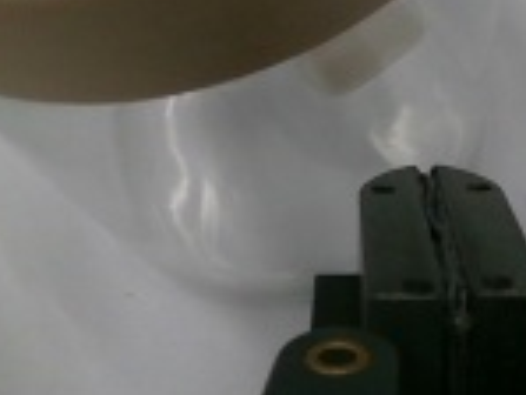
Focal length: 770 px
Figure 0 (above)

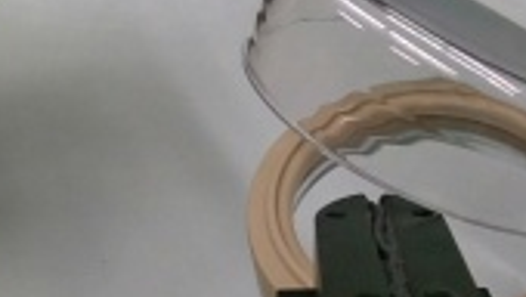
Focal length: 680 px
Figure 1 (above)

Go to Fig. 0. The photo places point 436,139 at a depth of 14.2 centimetres.
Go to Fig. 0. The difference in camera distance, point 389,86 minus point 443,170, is 4.5 centimetres.
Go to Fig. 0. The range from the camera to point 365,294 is 7.7 centimetres.
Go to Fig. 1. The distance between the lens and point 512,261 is 23.4 centimetres.
